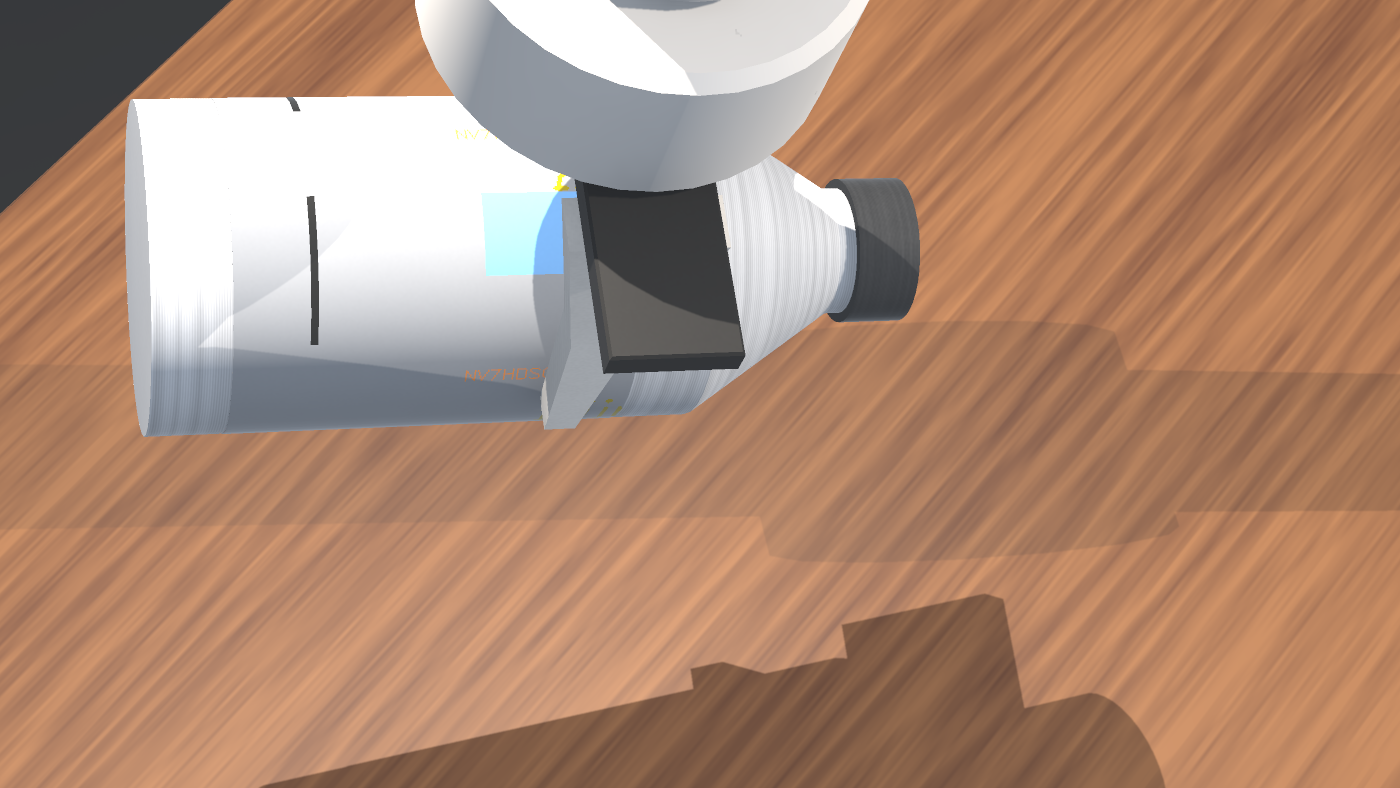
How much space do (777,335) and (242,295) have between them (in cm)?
11.1

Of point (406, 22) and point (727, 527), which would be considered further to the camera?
point (406, 22)

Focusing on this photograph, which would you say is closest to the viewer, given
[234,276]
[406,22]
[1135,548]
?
[234,276]

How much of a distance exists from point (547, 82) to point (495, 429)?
35.5 centimetres

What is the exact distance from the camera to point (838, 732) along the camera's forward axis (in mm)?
719

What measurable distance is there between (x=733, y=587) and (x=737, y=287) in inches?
9.14

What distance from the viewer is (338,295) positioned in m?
0.498

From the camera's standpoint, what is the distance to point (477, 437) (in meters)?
0.767

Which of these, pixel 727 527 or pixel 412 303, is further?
pixel 727 527

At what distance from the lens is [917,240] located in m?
0.547

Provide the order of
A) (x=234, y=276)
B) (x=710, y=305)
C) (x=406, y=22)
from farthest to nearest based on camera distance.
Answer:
(x=406, y=22), (x=234, y=276), (x=710, y=305)

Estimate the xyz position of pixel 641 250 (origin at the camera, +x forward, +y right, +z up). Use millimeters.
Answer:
(441, -10, 24)

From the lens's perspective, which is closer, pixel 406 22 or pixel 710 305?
pixel 710 305

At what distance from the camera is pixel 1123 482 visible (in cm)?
75.3

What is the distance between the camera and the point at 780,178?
53.8 cm

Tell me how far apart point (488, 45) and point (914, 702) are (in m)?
0.342

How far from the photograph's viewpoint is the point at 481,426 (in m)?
0.769

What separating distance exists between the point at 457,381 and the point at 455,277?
0.022 m

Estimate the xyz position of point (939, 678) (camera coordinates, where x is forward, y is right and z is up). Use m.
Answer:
(0.726, 0.065, -0.077)

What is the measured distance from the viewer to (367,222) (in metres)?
0.499

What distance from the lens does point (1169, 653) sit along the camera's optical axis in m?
0.727

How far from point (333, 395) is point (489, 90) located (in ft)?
0.323

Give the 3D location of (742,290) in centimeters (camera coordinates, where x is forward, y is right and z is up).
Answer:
(52.3, 0.8, 2.0)
